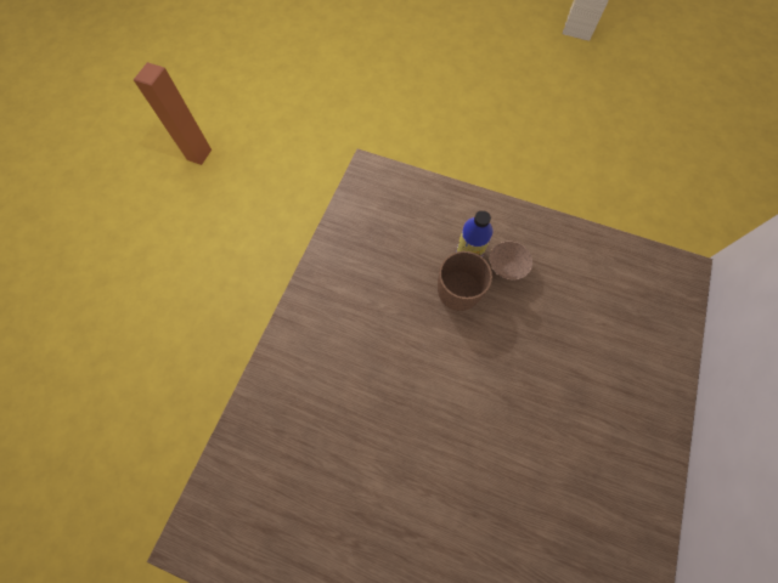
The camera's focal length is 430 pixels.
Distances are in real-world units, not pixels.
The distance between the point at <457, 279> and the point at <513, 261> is 13.4 centimeters.
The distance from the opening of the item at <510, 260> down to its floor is 3.6 centimeters.
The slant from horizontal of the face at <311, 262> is 0°.
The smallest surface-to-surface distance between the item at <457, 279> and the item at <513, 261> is 2.4 centimeters.
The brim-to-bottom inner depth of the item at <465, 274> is 8.0 centimeters.
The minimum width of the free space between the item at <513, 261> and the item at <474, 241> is 1.2 centimeters.
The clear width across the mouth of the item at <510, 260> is 8.9 centimeters.
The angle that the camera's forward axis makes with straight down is 22°.
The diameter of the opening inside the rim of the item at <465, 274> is 9.6 centimeters.
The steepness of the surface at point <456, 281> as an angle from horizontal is 0°.
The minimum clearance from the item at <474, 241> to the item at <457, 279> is 1.0 centimeters.
